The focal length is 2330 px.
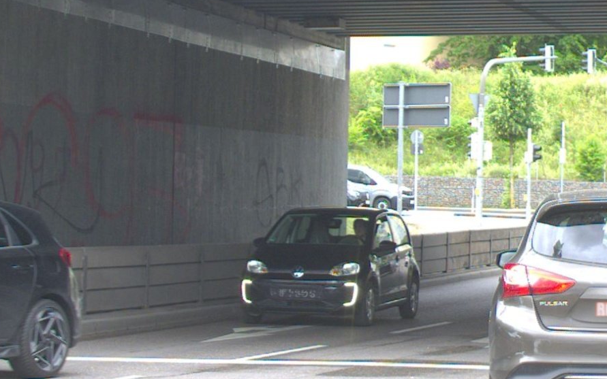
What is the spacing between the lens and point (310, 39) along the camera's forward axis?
142ft

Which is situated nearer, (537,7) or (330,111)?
(537,7)

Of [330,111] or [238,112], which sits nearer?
[238,112]

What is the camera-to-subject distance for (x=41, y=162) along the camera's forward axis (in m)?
31.1

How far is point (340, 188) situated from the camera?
45.2m

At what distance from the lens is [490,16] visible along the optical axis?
41.7 m

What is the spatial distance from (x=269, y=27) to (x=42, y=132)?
410 inches

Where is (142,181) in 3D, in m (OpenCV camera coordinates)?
(-2.39, -0.13, 34.80)

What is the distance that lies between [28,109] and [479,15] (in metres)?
12.4

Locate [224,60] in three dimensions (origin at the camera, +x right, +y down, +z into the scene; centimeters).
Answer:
(-130, -211, 3833)

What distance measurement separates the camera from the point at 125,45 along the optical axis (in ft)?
112

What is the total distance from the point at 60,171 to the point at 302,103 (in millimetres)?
11391

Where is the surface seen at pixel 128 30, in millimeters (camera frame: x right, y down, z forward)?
(-2554, -2313, 34157)

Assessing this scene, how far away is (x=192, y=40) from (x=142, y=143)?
8.90ft

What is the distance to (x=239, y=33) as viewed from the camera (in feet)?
129

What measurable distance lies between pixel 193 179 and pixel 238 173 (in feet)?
7.51

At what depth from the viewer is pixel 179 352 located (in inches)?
931

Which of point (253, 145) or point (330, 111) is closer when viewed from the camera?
point (253, 145)

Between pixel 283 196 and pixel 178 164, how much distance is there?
5.51 m

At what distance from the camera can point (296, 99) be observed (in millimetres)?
42306

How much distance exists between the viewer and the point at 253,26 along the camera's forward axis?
40.0m
